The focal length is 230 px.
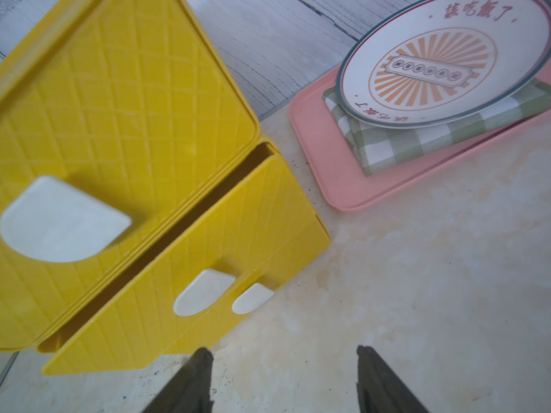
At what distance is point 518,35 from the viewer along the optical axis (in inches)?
8.58

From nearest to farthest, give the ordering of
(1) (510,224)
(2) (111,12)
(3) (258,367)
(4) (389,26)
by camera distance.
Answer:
1. (2) (111,12)
2. (1) (510,224)
3. (3) (258,367)
4. (4) (389,26)

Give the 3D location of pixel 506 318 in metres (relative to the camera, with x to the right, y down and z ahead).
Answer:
(0.165, 0.074, 0.154)

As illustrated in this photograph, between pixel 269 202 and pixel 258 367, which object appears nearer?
pixel 269 202

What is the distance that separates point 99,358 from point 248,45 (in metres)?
0.38

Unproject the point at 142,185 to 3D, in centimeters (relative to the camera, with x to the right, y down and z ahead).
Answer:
(-6.5, -0.9, 11.6)

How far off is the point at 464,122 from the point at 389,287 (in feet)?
0.51

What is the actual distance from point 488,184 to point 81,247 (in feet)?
0.96

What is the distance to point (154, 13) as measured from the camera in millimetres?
86

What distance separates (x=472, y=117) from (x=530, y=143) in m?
0.05

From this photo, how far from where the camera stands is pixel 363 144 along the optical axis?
10.03 inches

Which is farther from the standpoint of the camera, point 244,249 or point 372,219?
point 372,219

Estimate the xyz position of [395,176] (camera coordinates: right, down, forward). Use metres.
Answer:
(0.126, -0.029, 0.238)

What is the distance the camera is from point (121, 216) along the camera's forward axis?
0.11 metres

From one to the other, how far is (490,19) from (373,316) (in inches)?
12.23

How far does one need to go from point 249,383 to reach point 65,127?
23.0 cm

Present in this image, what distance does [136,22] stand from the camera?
0.09 meters

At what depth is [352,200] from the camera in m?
0.25

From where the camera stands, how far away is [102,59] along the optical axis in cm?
8.7

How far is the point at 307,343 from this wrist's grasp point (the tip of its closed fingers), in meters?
0.13

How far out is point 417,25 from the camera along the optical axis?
0.940 feet

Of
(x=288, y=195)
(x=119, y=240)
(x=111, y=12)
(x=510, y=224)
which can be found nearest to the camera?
(x=111, y=12)

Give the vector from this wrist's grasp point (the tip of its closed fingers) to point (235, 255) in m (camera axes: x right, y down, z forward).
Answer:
(-0.033, -0.022, 0.072)

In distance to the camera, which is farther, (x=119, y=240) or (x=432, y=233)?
(x=432, y=233)

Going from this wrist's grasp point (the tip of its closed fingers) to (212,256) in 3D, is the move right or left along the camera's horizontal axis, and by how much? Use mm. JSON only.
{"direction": "left", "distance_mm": 46}

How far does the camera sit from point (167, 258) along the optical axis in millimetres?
138

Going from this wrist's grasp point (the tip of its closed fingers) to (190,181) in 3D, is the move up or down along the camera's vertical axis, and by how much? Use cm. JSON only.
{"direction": "up", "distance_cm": 6.7}
